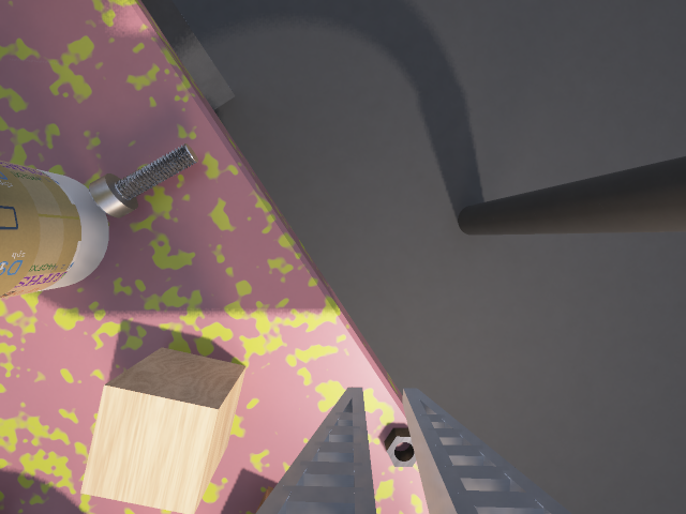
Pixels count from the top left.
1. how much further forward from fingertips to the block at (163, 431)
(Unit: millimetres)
7 millimetres
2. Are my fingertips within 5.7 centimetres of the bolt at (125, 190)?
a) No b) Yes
a
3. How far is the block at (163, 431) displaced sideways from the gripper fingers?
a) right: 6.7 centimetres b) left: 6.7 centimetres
b
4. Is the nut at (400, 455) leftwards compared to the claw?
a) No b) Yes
a
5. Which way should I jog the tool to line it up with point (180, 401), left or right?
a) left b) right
a
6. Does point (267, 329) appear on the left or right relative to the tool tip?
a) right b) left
b
